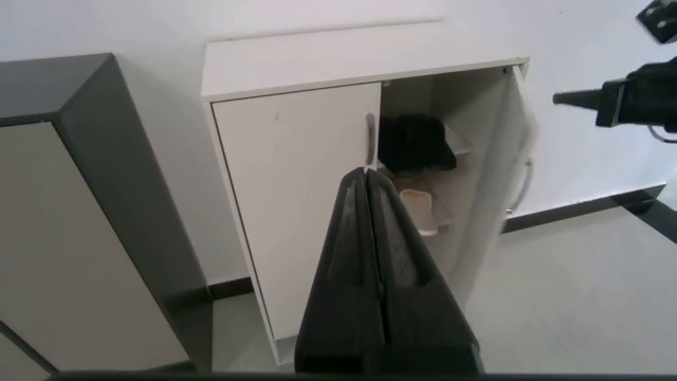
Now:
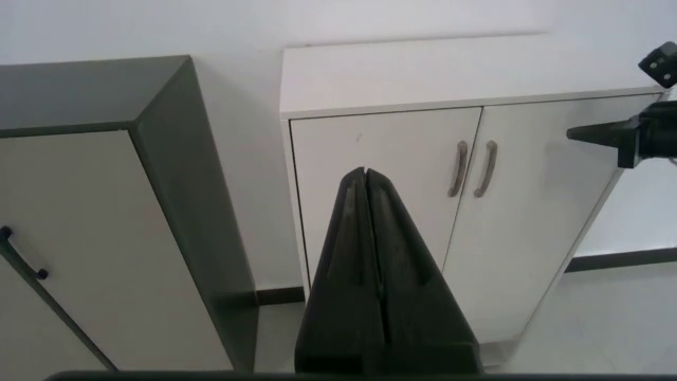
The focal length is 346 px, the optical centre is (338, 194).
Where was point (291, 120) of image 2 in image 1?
[212, 103]
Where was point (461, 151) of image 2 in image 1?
[369, 123]
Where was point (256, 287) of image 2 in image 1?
[207, 282]
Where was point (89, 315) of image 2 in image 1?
[26, 321]
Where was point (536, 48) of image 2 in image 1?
[432, 33]
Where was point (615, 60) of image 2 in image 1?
[492, 41]
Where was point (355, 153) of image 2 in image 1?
[277, 134]
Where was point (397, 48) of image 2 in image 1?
[312, 38]
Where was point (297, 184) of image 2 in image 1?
[227, 164]
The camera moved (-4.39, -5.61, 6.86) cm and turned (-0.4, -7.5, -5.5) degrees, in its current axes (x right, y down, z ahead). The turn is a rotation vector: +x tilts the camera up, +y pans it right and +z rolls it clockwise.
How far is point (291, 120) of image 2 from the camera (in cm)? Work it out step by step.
Same point in image 1: (212, 103)
Lens distortion: small
With the camera's turn undone = (212, 103) rotated by (0.4, 7.5, 5.5) degrees = (270, 95)
Disparity in y = 95 − 120 = -25 px
Pixels from centre = 95 − 194 = -99 px
Depth = (focal length × move down − pixels from centre × move ahead) / disparity = (346 × (-5.61) − (-99) × 6.86) / (-25) = (-1941.06 − (-679.14)) / (-25) = -1261.92 / (-25) = 50.5 cm
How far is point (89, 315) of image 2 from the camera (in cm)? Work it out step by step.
Same point in image 1: (26, 321)
Lens distortion: small
With the camera's turn undone = (26, 321) rotated by (0.4, 7.5, 5.5) degrees = (91, 280)
Disparity in y = 280 − 315 = -35 px
Pixels from centre = 280 − 194 = 86 px
Depth = (focal length × move down − pixels from centre × move ahead) / disparity = (346 × (-5.61) − 86 × 6.86) / (-35) = (-1941.06 − 589.96) / (-35) = -2531.02 / (-35) = 72.3 cm
